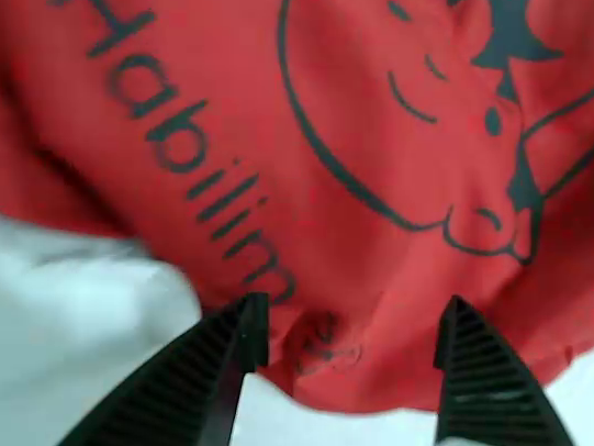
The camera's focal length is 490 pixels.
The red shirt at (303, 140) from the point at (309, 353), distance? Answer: ~0.065 metres
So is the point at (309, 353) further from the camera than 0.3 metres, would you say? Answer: No
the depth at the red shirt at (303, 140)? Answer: ~0.130 metres
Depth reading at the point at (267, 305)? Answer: ~0.127 metres
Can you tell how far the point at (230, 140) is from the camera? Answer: ~0.125 metres
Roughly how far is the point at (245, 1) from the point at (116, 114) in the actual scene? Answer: ~0.044 metres
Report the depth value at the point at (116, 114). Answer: ~0.119 metres
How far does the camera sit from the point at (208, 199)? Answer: ~0.125 metres
